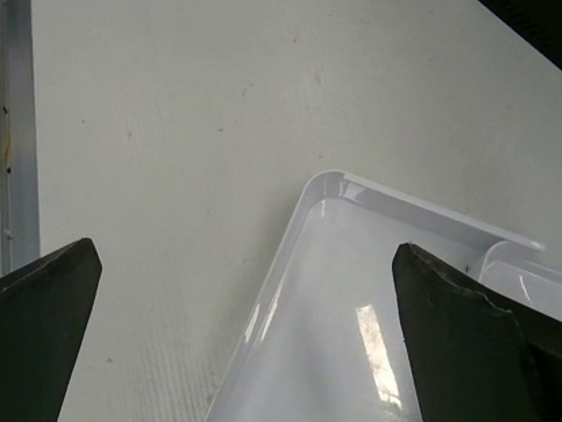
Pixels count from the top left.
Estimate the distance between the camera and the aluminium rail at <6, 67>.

Roughly 16.4 in from the viewpoint.

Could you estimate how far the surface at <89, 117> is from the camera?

I'd estimate 15.1 in.

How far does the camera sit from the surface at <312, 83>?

I'd estimate 15.0 in.

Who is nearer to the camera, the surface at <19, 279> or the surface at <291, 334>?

Closer: the surface at <19, 279>

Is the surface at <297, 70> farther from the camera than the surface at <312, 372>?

yes

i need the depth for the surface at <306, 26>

About 15.6 in from the camera.

